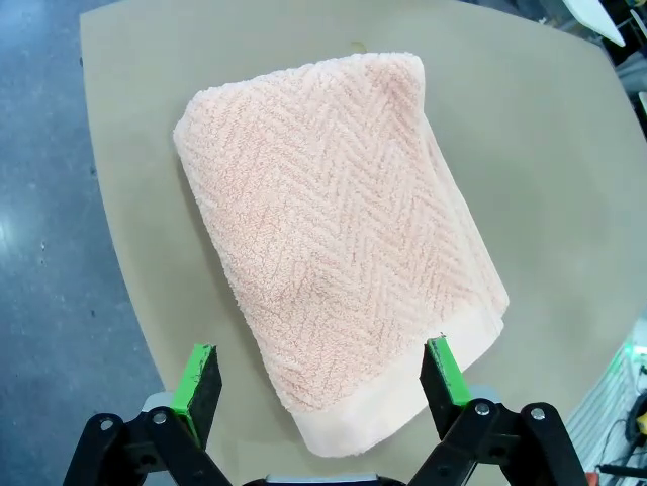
**Question:** Depth of the towel at pixel (334, 233) from the viewer (inches)? Just the number.
**Answer:** 8.6

**Question:** I want to know how far the spot at pixel (440, 318) is from the camera. Give it in inches. Just the number.
**Answer:** 9.2

**Question:** Need the closer of the spot at pixel (126, 163) and the spot at pixel (62, 51) to the camera.
**Answer:** spot at pixel (126, 163)

**Question:** How far into the scene is the spot at pixel (559, 331), counting from the camera (inches)? Just the number.
**Answer:** 15.0

**Question:** From this vantage point, how far off is the spot at pixel (314, 122) (inches)? Just the number.
**Answer:** 8.6

**Question:** Estimate the distance from the camera to the spot at pixel (512, 126). Give it in inches. Just the number.
**Answer:** 16.1

**Question:** Work out how far the spot at pixel (189, 96) is from the towel at pixel (334, 233). Give it in inches. Just the number.
**Answer:** 6.5

**Question:** Can you tell how far the spot at pixel (189, 96) is from the camera (inches)? Just the number.
**Answer:** 10.3

